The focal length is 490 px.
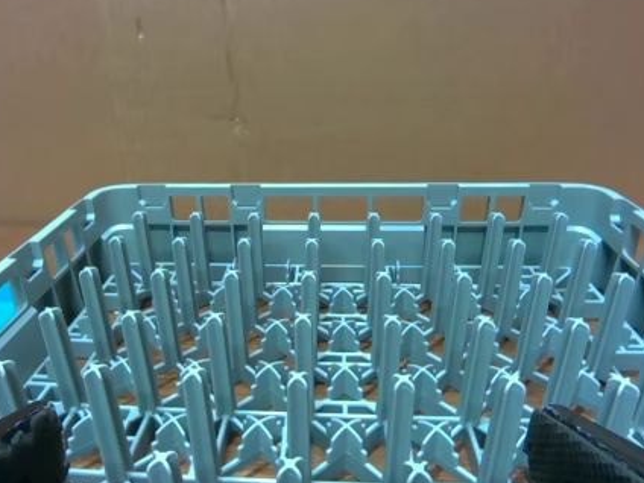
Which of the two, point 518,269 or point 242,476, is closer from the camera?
point 242,476

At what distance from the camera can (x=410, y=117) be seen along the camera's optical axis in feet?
1.89

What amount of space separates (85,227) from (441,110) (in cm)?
40.1

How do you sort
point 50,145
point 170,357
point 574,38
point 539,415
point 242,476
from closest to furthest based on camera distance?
point 539,415 < point 242,476 < point 170,357 < point 574,38 < point 50,145

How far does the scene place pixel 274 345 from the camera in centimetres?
40.0

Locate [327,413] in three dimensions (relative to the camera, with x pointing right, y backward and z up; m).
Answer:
(0.003, -0.338, -0.119)

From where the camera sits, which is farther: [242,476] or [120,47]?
[120,47]

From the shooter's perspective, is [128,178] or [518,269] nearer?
[518,269]

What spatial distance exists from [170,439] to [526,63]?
50.9cm

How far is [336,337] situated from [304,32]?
0.34 m

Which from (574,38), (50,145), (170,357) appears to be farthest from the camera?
(50,145)

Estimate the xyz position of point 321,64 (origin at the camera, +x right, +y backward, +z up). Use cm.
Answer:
(-0.2, -55.9, 19.9)

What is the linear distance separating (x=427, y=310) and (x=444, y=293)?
0.156ft

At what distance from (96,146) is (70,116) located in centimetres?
4.7

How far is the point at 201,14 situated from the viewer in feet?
1.79

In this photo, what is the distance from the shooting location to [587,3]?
52.1 centimetres

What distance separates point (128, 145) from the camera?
0.61 meters

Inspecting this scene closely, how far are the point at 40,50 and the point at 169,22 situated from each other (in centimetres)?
16.6

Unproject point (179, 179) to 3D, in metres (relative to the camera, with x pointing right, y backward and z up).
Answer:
(-0.182, -0.624, 0.079)

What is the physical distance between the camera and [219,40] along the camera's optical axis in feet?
1.82

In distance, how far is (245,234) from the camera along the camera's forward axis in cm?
50.2

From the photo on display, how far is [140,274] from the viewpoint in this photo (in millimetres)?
483

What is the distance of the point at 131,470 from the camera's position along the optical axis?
28.1 cm
